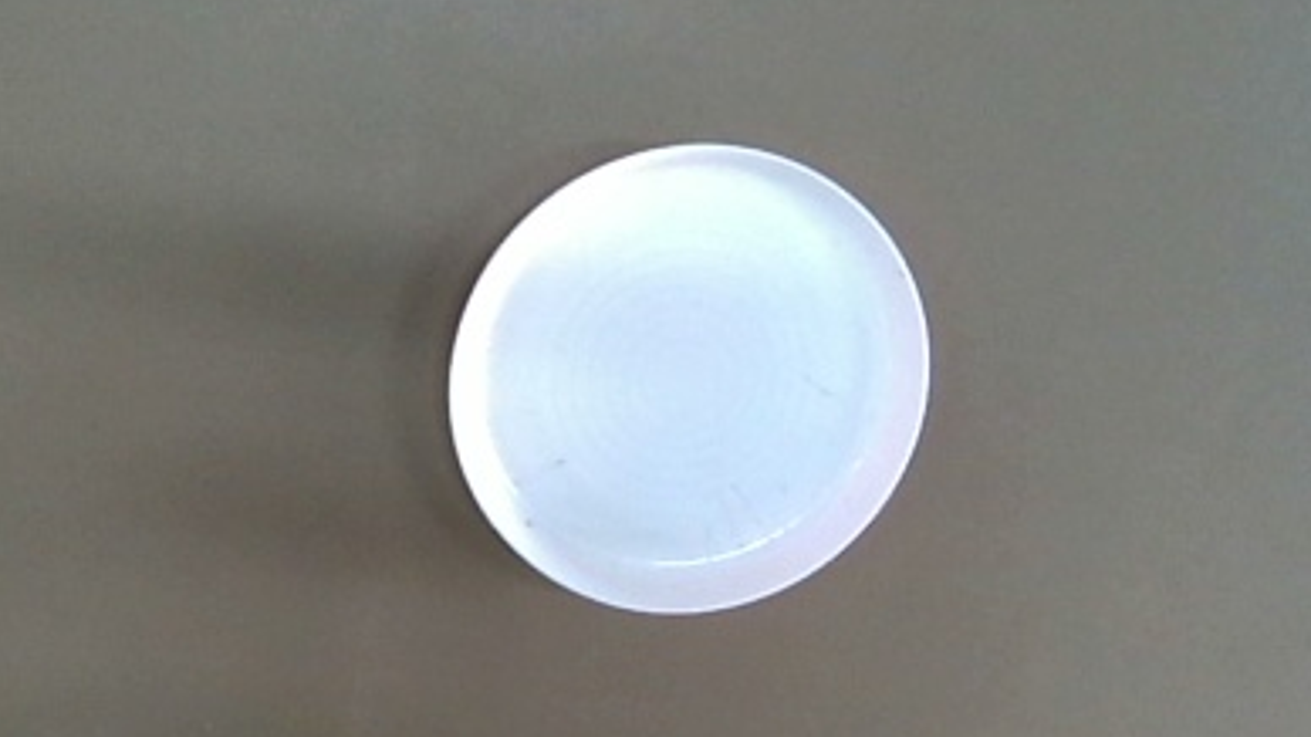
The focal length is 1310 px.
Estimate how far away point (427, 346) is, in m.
0.506
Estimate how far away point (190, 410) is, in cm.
50.9
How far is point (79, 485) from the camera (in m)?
0.515
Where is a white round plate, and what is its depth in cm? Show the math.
Location: (687, 353)
Edges: (451, 378), (927, 378)
Size in pixels = 927 − 451 = 476 px
Real size ≈ 18.5 cm
Distance = focal length × real size ÷ size in pixels = 1310 × 18.5 ÷ 476 = 50.9 cm
